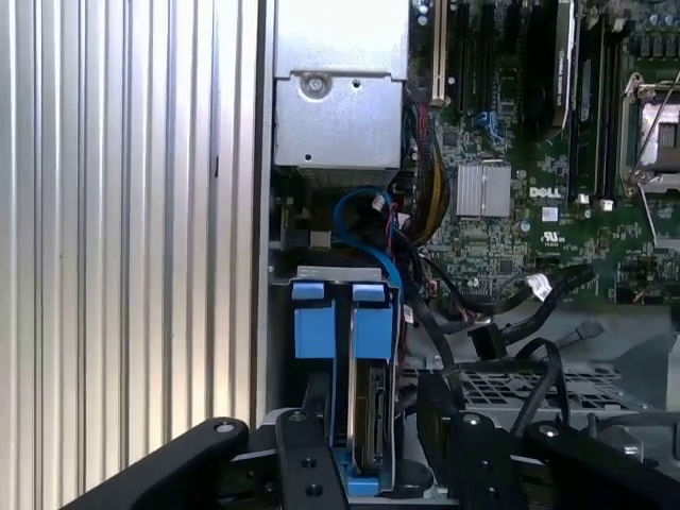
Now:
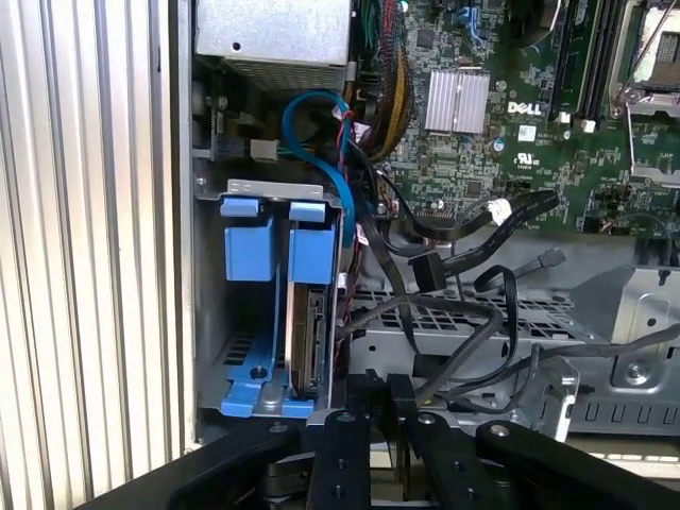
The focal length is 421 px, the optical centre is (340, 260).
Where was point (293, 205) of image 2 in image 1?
[355, 287]
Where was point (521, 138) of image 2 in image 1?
[545, 219]
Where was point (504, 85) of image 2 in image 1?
[524, 173]
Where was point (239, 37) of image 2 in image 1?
[310, 150]
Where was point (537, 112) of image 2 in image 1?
[556, 195]
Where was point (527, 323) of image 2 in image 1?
[576, 395]
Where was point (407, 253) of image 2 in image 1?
[448, 330]
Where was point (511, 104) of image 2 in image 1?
[532, 189]
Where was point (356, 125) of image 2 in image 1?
[398, 215]
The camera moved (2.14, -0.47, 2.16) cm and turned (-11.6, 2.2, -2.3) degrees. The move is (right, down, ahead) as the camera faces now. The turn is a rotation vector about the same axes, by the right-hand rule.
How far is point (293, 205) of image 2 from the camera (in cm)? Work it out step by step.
In image 1: (355, 287)
Lens distortion: small
Without the rotation = (355, 287) rotated by (11.6, -2.2, 2.3) degrees = (339, 202)
Disparity in x = 339 − 293 = 46 px
Pixels from centre = 339 − 340 = -1 px
Depth = (focal length × move right − pixels from centre × move ahead) ÷ disparity = (421 × 2.14 − (-1) × 2.16) ÷ 46 = (900.94 − (-2.16)) ÷ 46 = 903.1 ÷ 46 = 19.6 cm
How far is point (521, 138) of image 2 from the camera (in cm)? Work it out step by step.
In image 1: (545, 219)
Lens distortion: small
Without the rotation = (545, 219) rotated by (11.6, -2.2, 2.3) degrees = (536, 140)
Disparity in x = 536 − 521 = 15 px
Pixels from centre = 536 − 340 = 196 px
Depth = (focal length × move right − pixels from centre × move ahead) ÷ disparity = (421 × 2.14 − 196 × 2.16) ÷ 15 = (900.94 − 423.36) ÷ 15 = 477.58 ÷ 15 = 31.8 cm
